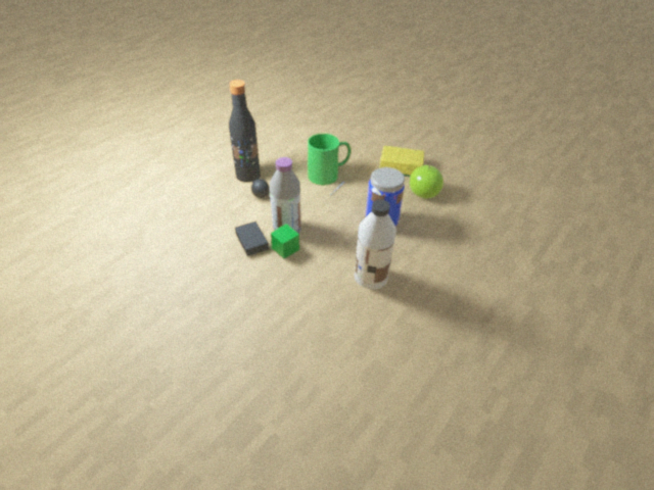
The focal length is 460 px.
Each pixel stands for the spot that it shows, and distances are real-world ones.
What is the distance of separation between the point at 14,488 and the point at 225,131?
905 mm

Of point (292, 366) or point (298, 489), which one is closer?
point (298, 489)

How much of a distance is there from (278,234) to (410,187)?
34.1cm

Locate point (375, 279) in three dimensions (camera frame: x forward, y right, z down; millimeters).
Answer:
(849, 89, 63)

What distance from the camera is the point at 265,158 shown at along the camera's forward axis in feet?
3.82

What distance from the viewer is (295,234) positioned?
0.91 m

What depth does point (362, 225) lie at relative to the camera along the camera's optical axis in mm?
799

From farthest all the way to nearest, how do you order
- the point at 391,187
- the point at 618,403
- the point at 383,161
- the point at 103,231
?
the point at 383,161 → the point at 103,231 → the point at 391,187 → the point at 618,403

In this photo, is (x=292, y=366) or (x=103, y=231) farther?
(x=103, y=231)

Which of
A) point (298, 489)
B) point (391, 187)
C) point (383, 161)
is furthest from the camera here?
point (383, 161)

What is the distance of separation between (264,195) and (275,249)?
16.5 cm

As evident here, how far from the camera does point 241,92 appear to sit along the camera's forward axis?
3.122ft

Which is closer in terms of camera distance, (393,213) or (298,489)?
(298,489)

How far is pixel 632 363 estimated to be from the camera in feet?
2.52

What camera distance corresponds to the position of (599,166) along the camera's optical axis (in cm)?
117.0

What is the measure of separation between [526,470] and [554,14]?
6.405 feet

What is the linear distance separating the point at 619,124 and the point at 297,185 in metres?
1.01

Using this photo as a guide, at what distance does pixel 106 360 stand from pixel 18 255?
1.112ft

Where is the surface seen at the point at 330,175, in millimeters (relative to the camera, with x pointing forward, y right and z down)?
(1075, 8, -162)

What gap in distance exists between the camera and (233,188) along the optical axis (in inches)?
42.37

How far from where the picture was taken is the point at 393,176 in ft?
3.03

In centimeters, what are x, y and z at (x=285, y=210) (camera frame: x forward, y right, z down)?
(91.1, -8.1, -6.7)

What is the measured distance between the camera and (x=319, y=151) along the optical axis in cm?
102.6
